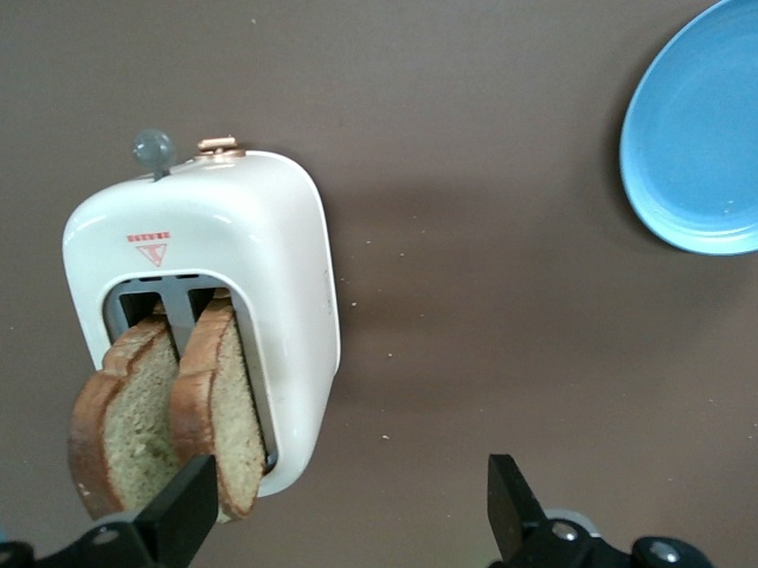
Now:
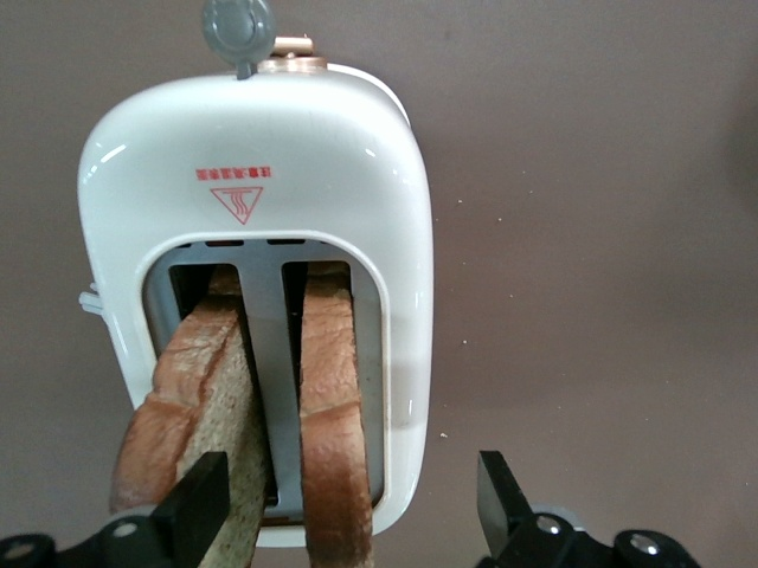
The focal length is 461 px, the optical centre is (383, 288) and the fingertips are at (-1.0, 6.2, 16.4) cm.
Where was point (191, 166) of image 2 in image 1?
[123, 234]
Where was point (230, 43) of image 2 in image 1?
[147, 160]
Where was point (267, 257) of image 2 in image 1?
[177, 287]
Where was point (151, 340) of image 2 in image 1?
[110, 342]
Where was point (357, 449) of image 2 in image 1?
[203, 393]
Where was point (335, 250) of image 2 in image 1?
[217, 280]
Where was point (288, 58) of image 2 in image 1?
[216, 153]
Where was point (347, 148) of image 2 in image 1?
[214, 219]
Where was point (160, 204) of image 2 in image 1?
[108, 257]
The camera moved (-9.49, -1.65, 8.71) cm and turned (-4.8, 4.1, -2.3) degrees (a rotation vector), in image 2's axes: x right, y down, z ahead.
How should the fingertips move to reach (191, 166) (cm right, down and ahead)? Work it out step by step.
Same point in image 1: (123, 234)
Lens distortion: small
With the camera's turn undone = (123, 234) rotated by (4.8, -4.1, 2.3) degrees = (77, 179)
Shift in x = 77 - 191 = -114 px
Pixels from centre = 77 - 383 = -306 px
Depth = (focal length * move right - pixels from centre * move ahead) / shift = (461 * (-9.49) - (-306) * 8.71) / (-114) = (-4374.89 - (-2665.26)) / (-114) = -1709.63 / (-114) = 15.0 cm
Right of the camera = (x - centre x) * depth / focal length = (191 - 383) * 15.0 / 461 = -6.2 cm
Down from the camera = (y - centre y) * depth / focal length = (166 - 288) * 15.0 / 461 = -4.0 cm
From the fingertips = (right, down, depth) - fingertips = (-6.2, -4.0, 15.0) - (-1.0, 6.2, 16.4) = (-5.2, -10.2, -1.4) cm
If I closed now, would that point be between the fingertips? no
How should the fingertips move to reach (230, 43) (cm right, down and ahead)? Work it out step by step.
Same point in image 1: (147, 160)
Lens distortion: small
With the camera's turn undone = (147, 160) rotated by (4.8, -4.1, 2.3) degrees = (103, 100)
Shift in x = 103 - 230 = -127 px
Pixels from centre = 103 - 383 = -280 px
Depth = (focal length * move right - pixels from centre * move ahead) / shift = (461 * (-9.49) - (-280) * 8.71) / (-127) = (-4374.89 - (-2438.8)) / (-127) = -1936.09 / (-127) = 15.2 cm
Right of the camera = (x - centre x) * depth / focal length = (230 - 383) * 15.2 / 461 = -5.0 cm
Down from the camera = (y - centre y) * depth / focal length = (43 - 288) * 15.2 / 461 = -8.1 cm
From the fingertips = (right, down, depth) - fingertips = (-5.0, -8.1, 15.2) - (-1.0, 6.2, 16.4) = (-4.0, -14.3, -1.2) cm
If I closed now, would that point be between the fingertips? no
